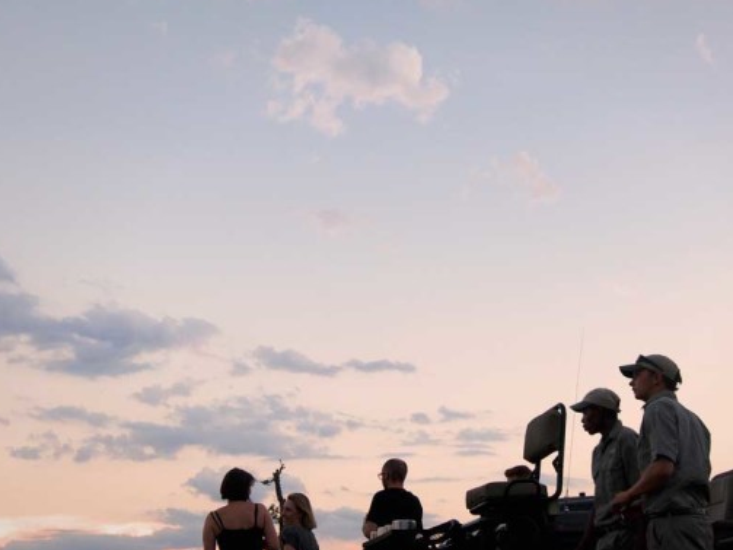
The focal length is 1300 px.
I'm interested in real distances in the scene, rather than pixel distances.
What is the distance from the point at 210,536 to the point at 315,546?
1.07 metres

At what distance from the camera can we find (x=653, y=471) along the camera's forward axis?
7094 mm

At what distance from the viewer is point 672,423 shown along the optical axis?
719 cm

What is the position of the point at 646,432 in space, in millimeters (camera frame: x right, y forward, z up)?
(1583, 7264, -892)

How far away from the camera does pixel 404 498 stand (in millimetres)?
9715

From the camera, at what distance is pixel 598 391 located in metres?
8.02

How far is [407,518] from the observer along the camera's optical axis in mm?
9582

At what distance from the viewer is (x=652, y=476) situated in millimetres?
7094

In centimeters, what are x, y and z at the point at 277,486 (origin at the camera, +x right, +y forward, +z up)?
(-115, 1701, -276)

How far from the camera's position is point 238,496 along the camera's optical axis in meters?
9.80

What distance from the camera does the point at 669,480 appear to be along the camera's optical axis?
281 inches

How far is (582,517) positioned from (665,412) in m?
1.88

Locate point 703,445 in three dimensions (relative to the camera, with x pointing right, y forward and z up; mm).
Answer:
(1920, 7310, -975)

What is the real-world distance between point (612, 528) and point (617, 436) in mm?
558

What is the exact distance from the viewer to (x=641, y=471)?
7.31m
